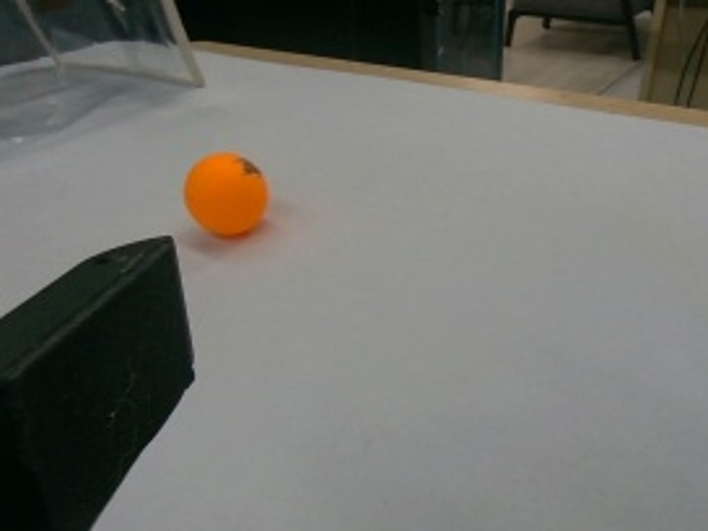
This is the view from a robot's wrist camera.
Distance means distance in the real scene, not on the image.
> Measure how far point column 320, row 99 and point column 556, row 60 are from each other. No need to be exact.
It's about 306 centimetres.
> i need the depth for point column 94, row 490
No need to be exact.
Point column 94, row 490 sits about 7 centimetres away.
> Please tell me whether point column 517, row 50 or point column 600, row 319 is farther from the camera.
Point column 517, row 50.
> Compute the depth of point column 320, row 99 in camera coordinates. No need to be exact.
47 centimetres from the camera.
